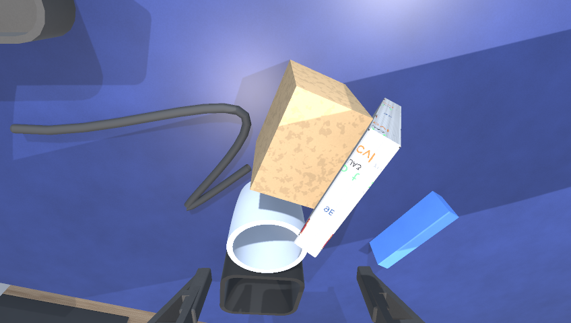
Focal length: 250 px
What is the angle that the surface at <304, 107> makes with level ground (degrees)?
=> 0°
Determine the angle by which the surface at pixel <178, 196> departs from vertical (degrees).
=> 90°
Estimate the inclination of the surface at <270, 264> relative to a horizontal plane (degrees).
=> 90°
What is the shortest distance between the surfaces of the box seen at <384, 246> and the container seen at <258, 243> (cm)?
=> 9.1 centimetres
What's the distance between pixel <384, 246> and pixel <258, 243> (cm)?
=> 12.5 centimetres
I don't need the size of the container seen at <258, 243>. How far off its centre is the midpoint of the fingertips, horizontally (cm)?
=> 3.5 centimetres
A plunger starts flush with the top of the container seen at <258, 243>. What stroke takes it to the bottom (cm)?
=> 4.8 centimetres
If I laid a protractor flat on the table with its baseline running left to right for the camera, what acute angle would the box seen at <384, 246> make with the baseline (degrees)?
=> 57°
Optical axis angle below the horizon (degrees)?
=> 57°
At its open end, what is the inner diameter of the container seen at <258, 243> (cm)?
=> 5.2 centimetres
